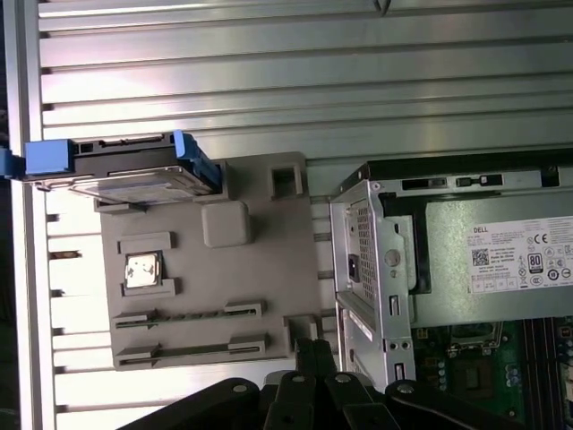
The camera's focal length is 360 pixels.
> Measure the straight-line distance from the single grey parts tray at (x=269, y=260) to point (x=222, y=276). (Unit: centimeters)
Straight line: 5.2cm.
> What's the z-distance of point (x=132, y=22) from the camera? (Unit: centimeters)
Roughly 38.2cm.
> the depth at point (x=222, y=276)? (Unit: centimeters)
36.5cm.
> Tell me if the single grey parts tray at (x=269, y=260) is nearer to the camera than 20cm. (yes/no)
no
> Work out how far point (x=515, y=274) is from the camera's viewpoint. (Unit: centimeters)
Roughly 21.6cm.
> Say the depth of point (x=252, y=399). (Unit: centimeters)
Around 10.2cm.
